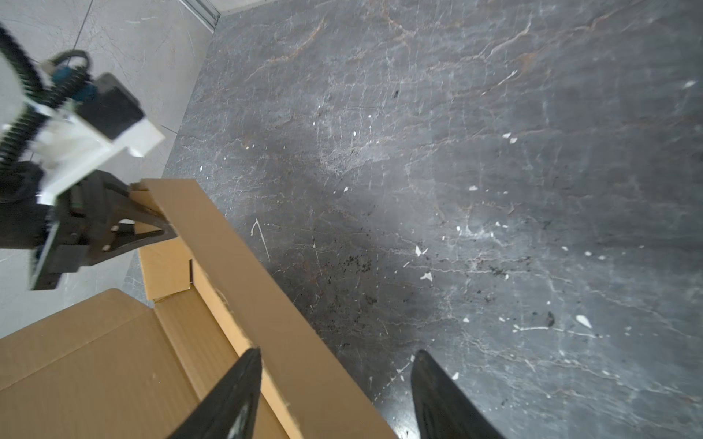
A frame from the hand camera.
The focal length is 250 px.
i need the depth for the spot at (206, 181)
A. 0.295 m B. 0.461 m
B. 0.461 m
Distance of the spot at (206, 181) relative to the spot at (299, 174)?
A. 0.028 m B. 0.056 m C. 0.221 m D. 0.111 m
C. 0.221 m
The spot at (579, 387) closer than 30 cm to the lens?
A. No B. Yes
B. Yes
